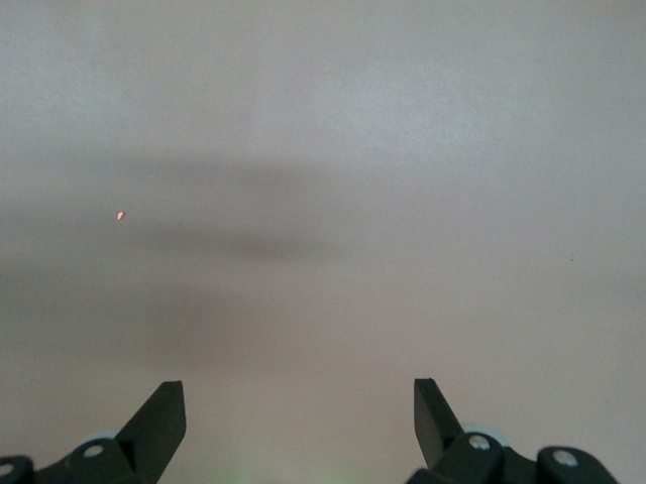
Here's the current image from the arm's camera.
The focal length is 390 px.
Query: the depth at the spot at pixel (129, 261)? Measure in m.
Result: 0.579
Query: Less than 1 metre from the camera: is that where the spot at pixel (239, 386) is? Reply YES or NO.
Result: YES
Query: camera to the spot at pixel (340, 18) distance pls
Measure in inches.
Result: 19.2
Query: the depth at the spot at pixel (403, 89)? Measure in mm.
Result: 506
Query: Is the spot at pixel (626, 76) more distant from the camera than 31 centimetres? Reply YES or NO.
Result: YES
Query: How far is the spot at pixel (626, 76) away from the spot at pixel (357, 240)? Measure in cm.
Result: 40.3
